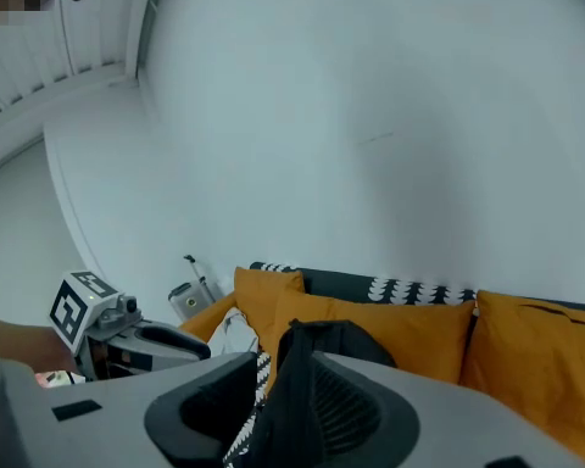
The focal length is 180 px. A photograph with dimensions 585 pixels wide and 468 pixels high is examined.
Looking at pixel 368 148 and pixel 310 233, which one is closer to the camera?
pixel 368 148

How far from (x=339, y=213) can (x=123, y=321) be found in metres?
0.57

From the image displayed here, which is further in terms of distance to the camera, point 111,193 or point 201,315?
point 111,193

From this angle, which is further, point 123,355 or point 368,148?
point 368,148

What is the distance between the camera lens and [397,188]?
427 mm

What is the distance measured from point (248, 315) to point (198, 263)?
1136mm

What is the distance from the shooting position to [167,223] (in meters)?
1.57

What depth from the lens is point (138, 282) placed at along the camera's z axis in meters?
1.36

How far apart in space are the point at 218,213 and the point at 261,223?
0.42m

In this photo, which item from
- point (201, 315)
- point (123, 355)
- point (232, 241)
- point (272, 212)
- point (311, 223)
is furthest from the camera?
point (232, 241)

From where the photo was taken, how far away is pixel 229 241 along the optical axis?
1.19 metres

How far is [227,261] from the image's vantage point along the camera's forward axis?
4.472ft

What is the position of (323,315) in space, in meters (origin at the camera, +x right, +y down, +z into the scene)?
(0.085, 0.211, 0.458)

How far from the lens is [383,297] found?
0.48 m

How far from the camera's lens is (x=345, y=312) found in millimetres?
433

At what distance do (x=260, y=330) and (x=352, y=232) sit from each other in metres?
0.58

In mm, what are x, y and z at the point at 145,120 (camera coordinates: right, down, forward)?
(-1429, -1210, 1438)

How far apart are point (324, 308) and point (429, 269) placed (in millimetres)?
294

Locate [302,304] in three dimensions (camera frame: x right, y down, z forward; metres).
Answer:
(0.033, 0.206, 0.524)

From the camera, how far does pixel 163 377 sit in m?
0.05

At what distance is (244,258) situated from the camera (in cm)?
113.8

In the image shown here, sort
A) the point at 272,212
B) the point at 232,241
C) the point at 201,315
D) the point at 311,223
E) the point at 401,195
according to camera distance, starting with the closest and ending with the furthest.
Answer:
the point at 401,195, the point at 311,223, the point at 272,212, the point at 201,315, the point at 232,241

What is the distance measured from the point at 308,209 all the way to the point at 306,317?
36.1 centimetres
